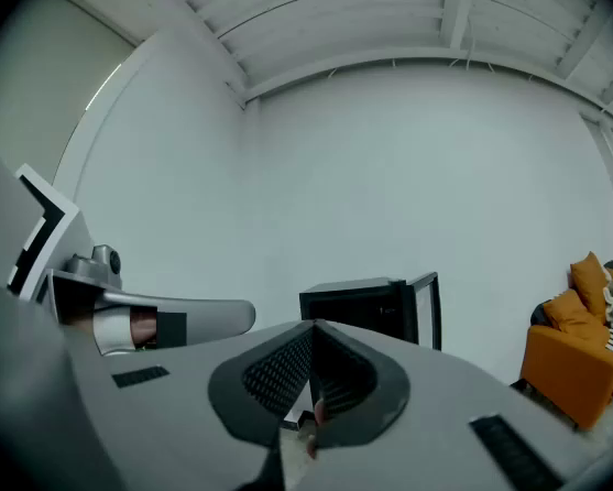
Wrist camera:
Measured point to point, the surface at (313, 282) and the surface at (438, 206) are 845 millimeters apart.
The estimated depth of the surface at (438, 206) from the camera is 757 millimeters.
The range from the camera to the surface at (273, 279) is 1047 millimeters.
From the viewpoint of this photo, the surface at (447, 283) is 711 millimeters away.
